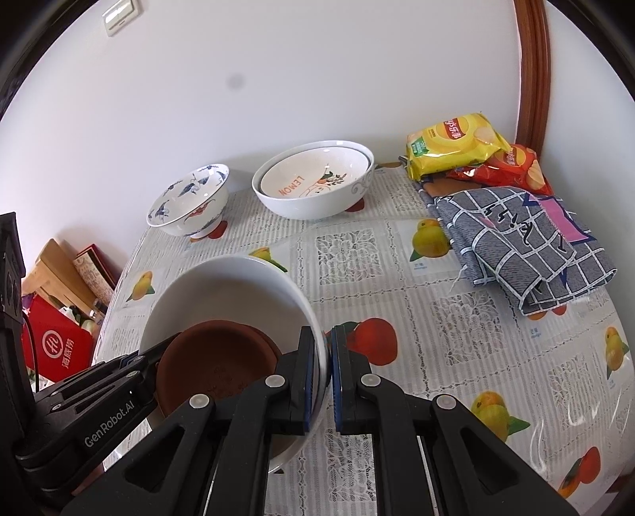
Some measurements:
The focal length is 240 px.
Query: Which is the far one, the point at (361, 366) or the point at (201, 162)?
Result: the point at (201, 162)
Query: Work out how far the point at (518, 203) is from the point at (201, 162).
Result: 583 mm
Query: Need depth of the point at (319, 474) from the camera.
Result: 164 mm
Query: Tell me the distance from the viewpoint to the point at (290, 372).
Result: 85 mm
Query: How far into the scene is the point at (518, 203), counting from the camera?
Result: 253 mm
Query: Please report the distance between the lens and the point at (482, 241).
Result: 225 mm
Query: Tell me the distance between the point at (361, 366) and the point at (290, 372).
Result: 27 mm
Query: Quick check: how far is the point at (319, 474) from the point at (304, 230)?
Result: 318 mm
